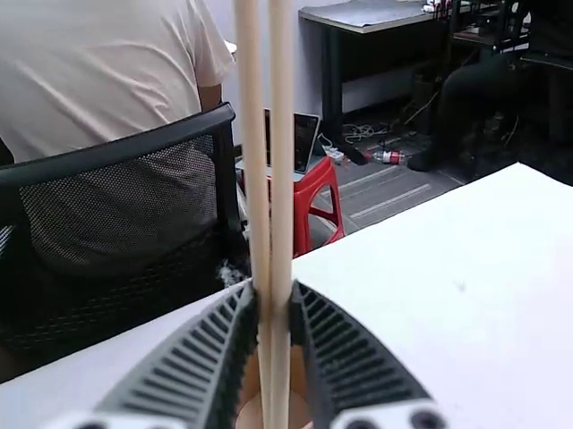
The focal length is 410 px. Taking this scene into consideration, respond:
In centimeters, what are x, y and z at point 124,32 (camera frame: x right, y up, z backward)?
(-19.9, 23.0, -52.6)

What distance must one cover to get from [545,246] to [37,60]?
2.159 ft

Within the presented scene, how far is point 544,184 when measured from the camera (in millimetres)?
589

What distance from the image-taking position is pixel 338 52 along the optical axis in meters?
2.010

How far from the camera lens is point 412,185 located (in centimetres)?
185.6

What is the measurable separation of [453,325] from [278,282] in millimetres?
360

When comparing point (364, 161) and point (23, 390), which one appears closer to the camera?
point (23, 390)

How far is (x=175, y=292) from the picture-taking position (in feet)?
2.291

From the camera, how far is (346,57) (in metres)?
2.090

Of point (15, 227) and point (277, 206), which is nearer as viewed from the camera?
point (277, 206)

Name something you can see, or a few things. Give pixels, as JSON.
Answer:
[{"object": "chopsticks", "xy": [281, 163]}]

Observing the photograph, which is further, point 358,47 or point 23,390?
point 358,47

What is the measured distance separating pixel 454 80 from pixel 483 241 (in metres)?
1.392

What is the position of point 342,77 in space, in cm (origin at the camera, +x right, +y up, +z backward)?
(33.0, 70.1, -212.6)

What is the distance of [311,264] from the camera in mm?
505

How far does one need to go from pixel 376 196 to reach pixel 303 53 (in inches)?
32.00

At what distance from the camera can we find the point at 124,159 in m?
0.508

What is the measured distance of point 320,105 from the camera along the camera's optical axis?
224.3cm
